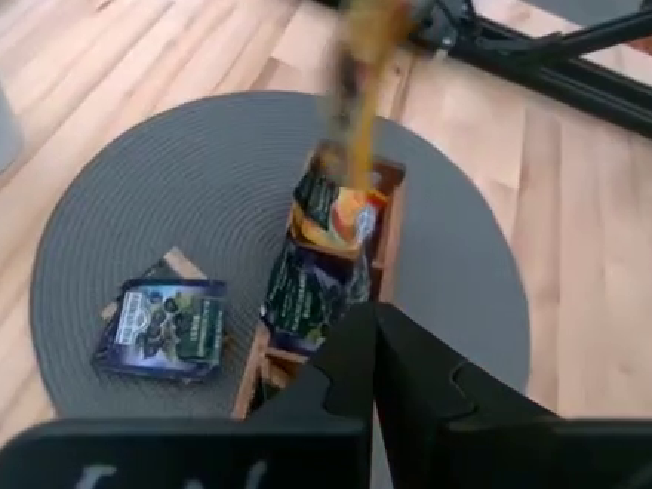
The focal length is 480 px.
Query: Camera distance of the surface at (117, 320)?
Result: The surface at (117, 320) sits 300 mm from the camera.
Query: What's the depth to the surface at (9, 71)?
Result: Looking through the camera, the surface at (9, 71) is about 399 mm away.
Query: Is distance camera to the surface at (215, 265) smaller than 700 mm? Return a boolean.
Result: true
Query: How much more distant than the surface at (448, 409) is the surface at (611, 39)?
Result: The difference in camera distance, the surface at (611, 39) minus the surface at (448, 409), is 422 mm.
Query: Looking at this photo, what's the depth of the surface at (357, 227)?
Result: The distance from the camera to the surface at (357, 227) comes out to 349 mm.
Query: For this image, determine the depth of the surface at (633, 307).
Result: Seen from the camera, the surface at (633, 307) lies at a depth of 425 mm.
Query: The surface at (117, 320) is how far from the surface at (633, 307)?
Result: The distance of the surface at (633, 307) from the surface at (117, 320) is about 425 mm.
